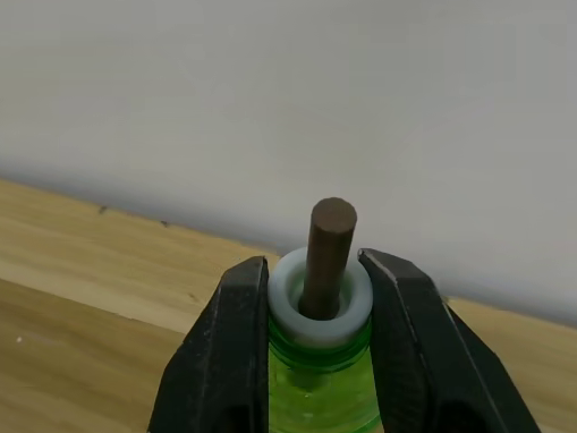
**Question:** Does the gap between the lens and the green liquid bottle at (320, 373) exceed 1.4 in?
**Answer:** yep

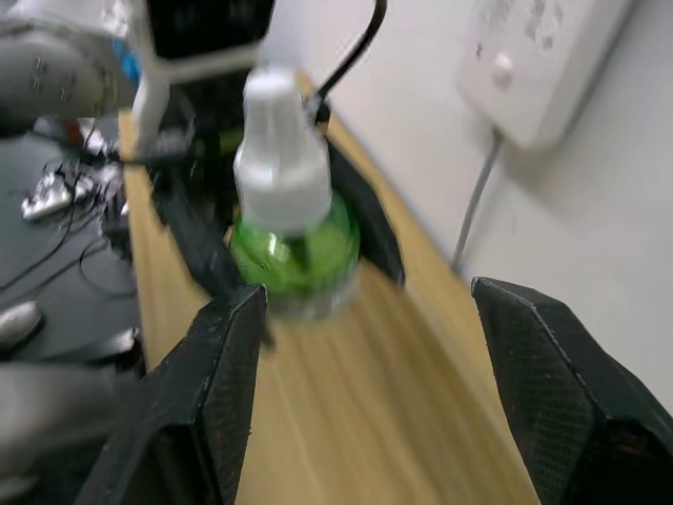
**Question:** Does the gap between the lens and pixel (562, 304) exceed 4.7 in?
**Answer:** nope

